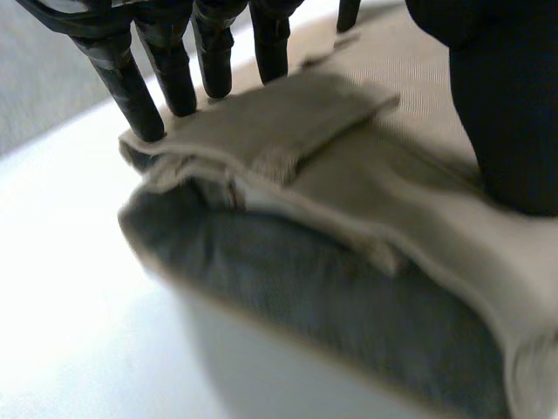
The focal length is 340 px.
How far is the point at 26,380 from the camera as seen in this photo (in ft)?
0.491

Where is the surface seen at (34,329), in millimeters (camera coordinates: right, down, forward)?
(-126, 60, 174)

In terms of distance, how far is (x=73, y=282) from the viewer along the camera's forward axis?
19.5 cm

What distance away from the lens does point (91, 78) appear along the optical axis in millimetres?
570

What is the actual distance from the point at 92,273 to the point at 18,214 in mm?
159

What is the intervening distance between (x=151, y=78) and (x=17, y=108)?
0.696ft

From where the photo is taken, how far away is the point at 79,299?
0.601 ft

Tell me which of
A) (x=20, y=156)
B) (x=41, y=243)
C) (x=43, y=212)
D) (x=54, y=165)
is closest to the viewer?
(x=41, y=243)

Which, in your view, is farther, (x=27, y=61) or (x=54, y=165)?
(x=27, y=61)

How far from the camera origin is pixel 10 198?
33.1 cm

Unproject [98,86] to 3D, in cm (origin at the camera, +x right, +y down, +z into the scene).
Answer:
(-30.9, -21.4, 57.9)

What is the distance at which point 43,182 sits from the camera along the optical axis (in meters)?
0.341

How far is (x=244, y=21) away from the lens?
26.67 inches

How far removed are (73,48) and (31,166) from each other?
0.854 feet

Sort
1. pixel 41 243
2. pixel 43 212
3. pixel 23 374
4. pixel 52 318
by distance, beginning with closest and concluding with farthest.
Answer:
1. pixel 23 374
2. pixel 52 318
3. pixel 41 243
4. pixel 43 212

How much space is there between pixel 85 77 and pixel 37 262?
458 mm

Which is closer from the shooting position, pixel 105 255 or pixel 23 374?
pixel 23 374

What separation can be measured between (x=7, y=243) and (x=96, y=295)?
5.28 inches

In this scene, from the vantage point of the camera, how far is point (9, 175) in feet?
1.276

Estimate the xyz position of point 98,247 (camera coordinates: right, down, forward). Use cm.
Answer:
(-11.4, 2.2, 21.5)

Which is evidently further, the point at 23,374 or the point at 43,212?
the point at 43,212

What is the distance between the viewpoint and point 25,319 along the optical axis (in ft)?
0.598

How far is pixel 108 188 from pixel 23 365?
6.04 inches
